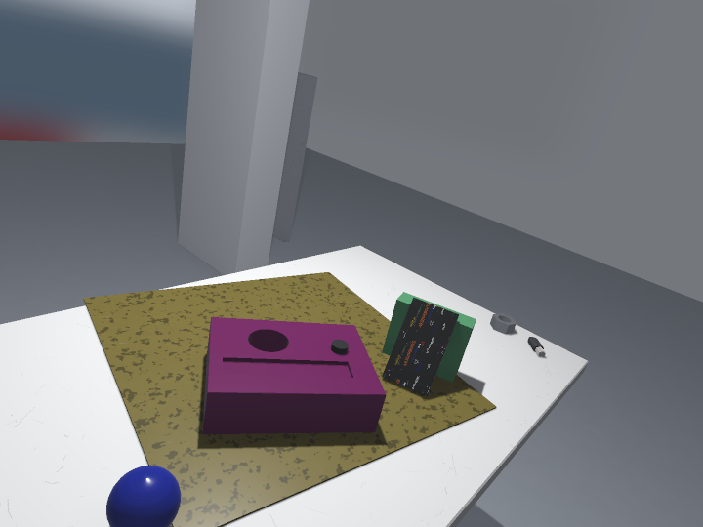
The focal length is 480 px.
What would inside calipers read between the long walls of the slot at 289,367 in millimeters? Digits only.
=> 31
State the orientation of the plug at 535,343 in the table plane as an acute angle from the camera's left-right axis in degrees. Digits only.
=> 89
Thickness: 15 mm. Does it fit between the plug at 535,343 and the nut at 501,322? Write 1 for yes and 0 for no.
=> 1
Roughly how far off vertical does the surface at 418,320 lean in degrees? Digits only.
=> 31
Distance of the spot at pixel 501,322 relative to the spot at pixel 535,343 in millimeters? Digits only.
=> 69
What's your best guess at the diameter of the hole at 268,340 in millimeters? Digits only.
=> 51
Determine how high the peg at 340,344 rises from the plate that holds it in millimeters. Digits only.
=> 9
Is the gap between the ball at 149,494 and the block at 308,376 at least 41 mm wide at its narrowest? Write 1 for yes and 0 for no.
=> 1
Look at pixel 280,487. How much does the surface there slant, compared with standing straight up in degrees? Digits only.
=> 90
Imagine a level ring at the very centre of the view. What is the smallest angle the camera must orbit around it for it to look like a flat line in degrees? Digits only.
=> 22
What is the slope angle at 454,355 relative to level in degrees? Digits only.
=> 90
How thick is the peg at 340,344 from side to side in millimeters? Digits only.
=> 22
